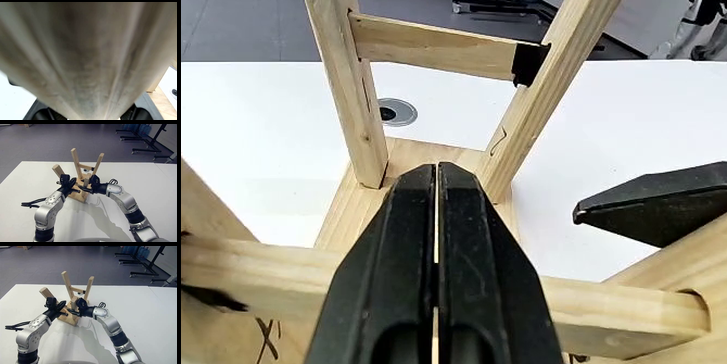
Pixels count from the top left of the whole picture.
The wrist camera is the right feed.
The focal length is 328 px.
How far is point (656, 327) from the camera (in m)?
0.085
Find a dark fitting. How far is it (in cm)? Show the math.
Location: (530, 63)
Endpoints: (525, 86), (533, 45)
Apparent size = √((533 − 525)² + (86 − 45)²) = 42 px
Real size ≈ 2.6 cm
Depth = focal length × real size ÷ apparent size = 328 × 2.6 ÷ 42 = 20.3 cm
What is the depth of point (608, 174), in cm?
35.2
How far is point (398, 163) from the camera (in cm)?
28.8
